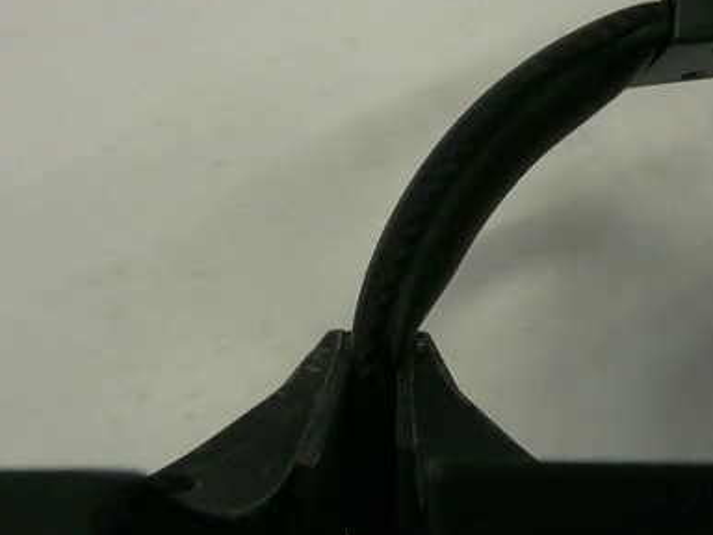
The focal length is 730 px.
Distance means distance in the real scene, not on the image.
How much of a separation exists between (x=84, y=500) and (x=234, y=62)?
25.3 centimetres

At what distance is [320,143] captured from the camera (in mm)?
263

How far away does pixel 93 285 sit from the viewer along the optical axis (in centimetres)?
26.5

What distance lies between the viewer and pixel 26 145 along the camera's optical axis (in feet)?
0.902

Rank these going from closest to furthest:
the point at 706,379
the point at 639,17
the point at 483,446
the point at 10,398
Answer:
1. the point at 483,446
2. the point at 639,17
3. the point at 706,379
4. the point at 10,398

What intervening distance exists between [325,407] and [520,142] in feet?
0.169

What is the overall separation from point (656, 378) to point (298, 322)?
0.124m

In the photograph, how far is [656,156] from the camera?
249 mm

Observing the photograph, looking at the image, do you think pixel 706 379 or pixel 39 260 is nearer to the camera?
pixel 706 379

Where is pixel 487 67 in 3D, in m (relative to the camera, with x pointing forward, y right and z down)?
(0.260, 0.047, -0.072)

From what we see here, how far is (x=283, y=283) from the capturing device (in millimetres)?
257

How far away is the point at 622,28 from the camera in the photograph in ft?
0.384

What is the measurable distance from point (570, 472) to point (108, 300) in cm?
25.0

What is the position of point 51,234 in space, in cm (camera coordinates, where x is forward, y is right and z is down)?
(26.9, -11.0, -1.2)

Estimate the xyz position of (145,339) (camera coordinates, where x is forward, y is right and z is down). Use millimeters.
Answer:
(260, -74, 25)

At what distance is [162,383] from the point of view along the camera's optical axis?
10.14 inches

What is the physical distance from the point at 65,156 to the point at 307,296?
104 mm

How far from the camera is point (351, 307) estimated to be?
0.254m

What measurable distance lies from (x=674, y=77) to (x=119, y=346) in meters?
0.203

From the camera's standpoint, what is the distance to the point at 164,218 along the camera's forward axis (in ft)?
0.871

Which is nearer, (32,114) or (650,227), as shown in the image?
(650,227)

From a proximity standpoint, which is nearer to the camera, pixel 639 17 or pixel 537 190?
pixel 639 17

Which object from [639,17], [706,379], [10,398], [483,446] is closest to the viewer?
[483,446]
